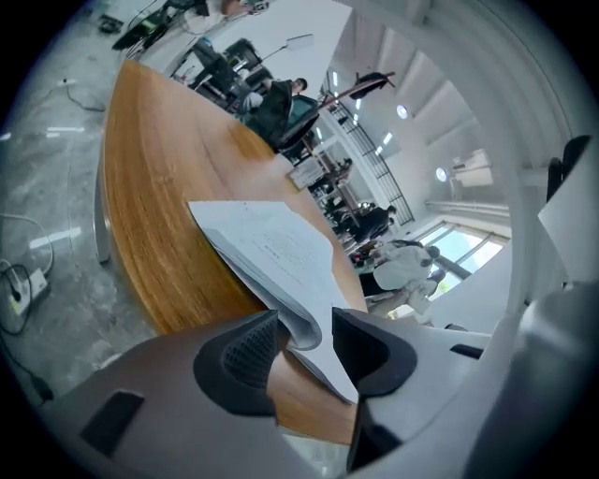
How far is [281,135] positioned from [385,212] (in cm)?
288.0

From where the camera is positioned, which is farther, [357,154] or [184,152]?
[357,154]

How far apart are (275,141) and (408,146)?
6.078m

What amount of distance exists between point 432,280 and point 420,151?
5.245 m

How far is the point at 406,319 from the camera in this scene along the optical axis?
7.212 feet

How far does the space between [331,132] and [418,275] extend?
17.010 ft

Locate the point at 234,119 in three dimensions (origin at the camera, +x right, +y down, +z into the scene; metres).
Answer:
(-0.234, -0.409, 0.363)

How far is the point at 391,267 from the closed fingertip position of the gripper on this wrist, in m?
1.979

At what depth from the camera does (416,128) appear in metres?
3.504

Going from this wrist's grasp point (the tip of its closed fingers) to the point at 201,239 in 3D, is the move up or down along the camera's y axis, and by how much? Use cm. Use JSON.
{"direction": "up", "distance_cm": 5.5}

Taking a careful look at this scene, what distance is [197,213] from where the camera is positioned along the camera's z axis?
123 mm

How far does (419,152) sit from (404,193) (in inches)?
68.22

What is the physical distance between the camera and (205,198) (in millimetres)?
142

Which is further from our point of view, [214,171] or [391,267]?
[391,267]

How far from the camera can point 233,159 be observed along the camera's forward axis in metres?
0.239

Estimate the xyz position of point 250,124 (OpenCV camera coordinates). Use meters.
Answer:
(-0.318, -0.688, 0.676)

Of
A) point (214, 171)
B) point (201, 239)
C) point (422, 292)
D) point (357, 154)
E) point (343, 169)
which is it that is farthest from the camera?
point (357, 154)

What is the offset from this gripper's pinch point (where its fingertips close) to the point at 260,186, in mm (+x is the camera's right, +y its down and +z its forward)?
(-103, -172, 184)

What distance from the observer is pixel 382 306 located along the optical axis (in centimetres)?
183.9

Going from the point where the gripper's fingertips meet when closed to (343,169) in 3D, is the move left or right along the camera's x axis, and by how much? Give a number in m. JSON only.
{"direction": "right", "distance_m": 1.001}

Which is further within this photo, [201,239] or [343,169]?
[343,169]

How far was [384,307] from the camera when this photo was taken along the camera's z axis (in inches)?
71.32

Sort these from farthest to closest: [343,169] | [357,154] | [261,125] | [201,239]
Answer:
[357,154]
[343,169]
[261,125]
[201,239]

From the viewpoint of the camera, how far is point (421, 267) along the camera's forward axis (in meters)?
1.551

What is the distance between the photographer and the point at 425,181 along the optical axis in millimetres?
4382

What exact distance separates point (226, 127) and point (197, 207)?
0.994 ft

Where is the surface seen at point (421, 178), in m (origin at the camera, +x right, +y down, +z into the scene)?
(4.640, -2.453, 4.372)
